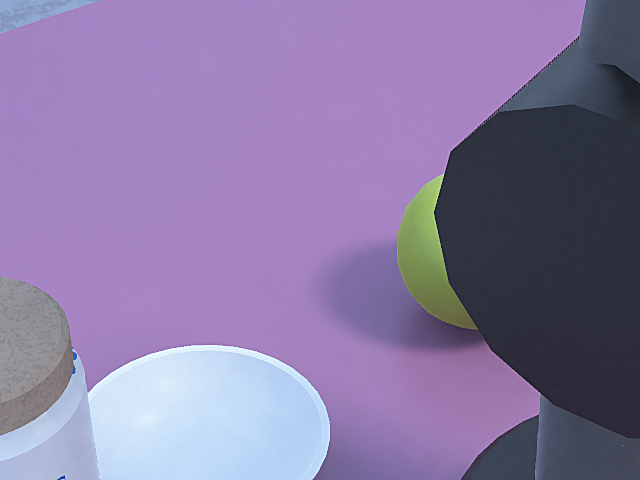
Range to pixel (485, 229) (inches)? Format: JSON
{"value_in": 18.6}
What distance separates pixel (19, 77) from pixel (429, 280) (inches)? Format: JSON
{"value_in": 10.6}
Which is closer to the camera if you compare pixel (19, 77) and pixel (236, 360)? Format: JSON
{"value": "pixel (236, 360)"}
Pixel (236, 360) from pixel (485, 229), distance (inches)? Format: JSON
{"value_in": 8.4}
